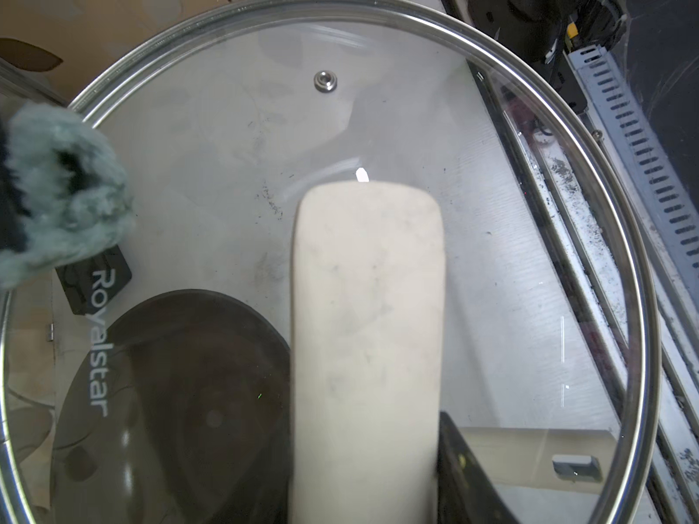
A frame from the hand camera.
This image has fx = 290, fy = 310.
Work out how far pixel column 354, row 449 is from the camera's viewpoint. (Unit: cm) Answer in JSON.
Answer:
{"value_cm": 8.1}
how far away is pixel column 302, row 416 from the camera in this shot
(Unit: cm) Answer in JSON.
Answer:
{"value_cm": 8.3}
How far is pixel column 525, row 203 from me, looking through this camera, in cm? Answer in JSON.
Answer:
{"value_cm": 32.6}
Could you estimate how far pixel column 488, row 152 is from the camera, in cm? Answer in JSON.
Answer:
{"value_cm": 34.6}
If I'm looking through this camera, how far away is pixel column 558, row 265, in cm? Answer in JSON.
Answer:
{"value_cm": 30.6}
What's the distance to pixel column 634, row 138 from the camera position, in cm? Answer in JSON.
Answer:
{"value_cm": 30.2}
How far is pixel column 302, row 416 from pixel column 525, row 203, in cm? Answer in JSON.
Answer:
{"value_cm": 34.1}
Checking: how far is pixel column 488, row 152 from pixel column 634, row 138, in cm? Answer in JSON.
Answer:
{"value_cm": 15.1}
